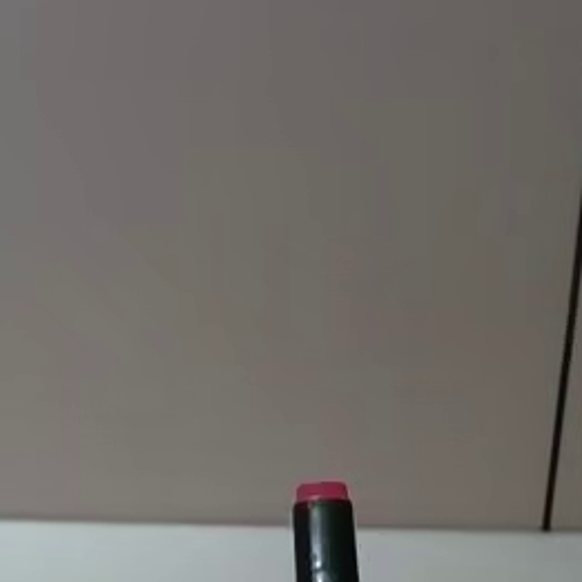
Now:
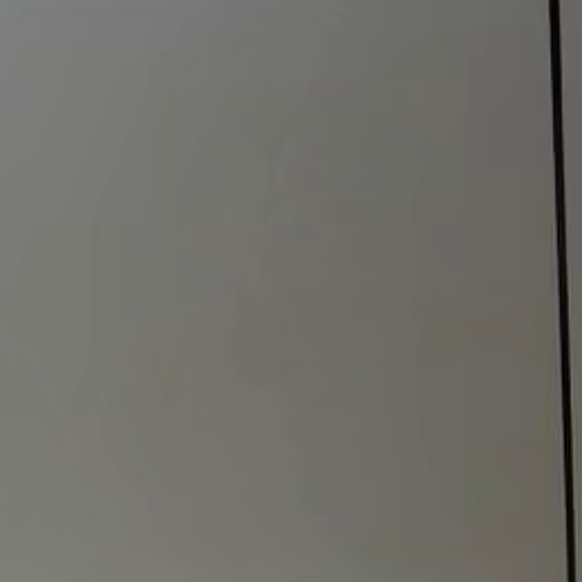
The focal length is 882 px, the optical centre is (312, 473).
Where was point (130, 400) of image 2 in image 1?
[3, 50]
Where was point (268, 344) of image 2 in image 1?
out of view
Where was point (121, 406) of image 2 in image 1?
out of view
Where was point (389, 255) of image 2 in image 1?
out of view
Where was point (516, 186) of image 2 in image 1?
out of view
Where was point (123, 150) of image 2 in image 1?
out of view
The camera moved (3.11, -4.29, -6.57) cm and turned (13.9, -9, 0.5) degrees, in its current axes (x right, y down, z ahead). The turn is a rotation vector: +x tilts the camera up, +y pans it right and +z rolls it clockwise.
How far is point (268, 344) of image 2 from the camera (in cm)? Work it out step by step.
Same point in image 1: out of view, so can't triangulate
Depth: about 46.1 cm
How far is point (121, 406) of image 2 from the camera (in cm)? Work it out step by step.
Same point in image 1: out of view, so can't triangulate
Depth: about 49.5 cm
